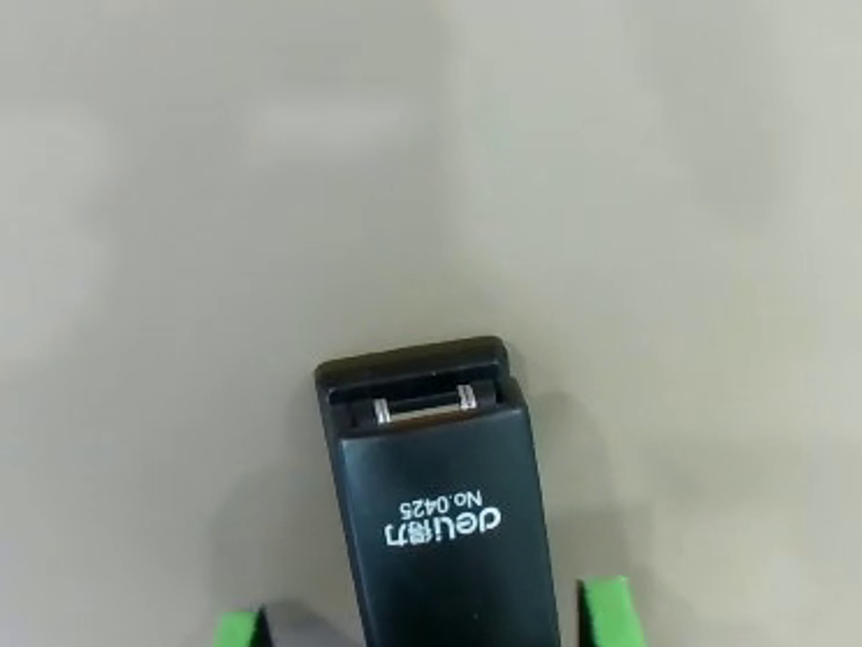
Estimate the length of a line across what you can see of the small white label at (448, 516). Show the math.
Physical size ≈ 1.5 cm
Edges: (388, 525), (498, 510)
Size in the image = √((498 - 388)² + (525 - 510)²) = 111 px
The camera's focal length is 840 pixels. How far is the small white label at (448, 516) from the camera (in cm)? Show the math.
Depth = focal length · physical size / size in the image = 840 · 1.5 / 111 = 11.4 cm
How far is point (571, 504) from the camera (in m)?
0.157
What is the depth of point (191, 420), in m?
0.147
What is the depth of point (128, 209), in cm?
13.3
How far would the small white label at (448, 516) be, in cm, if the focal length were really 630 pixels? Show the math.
Depth = focal length · physical size / size in the image = 630 · 1.5 / 111 = 8.5 cm
